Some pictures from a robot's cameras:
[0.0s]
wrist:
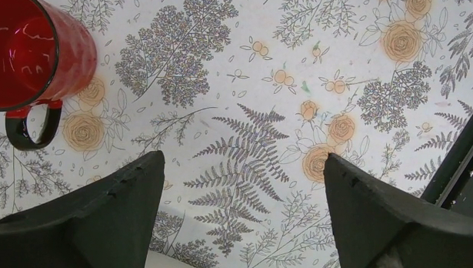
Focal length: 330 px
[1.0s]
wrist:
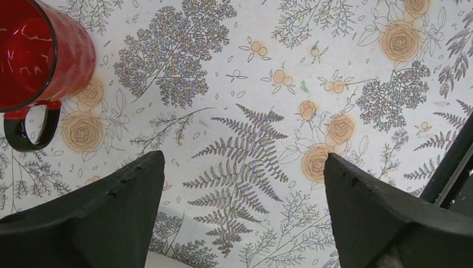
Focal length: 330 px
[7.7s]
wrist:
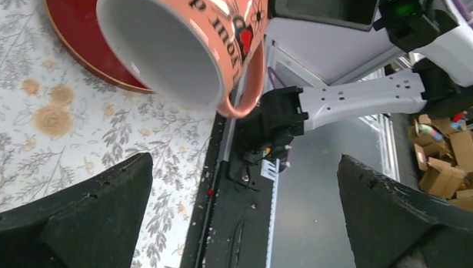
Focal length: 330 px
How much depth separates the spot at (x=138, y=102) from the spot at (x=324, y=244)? 132 millimeters
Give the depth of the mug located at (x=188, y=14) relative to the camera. 120 millimeters
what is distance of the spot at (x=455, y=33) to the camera 358 millimeters
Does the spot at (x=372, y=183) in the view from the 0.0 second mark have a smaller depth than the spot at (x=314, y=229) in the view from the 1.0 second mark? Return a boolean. true
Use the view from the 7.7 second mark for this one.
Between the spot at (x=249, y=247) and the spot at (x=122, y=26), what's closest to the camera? the spot at (x=122, y=26)
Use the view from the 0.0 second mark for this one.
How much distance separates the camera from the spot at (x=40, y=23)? 299 millimeters
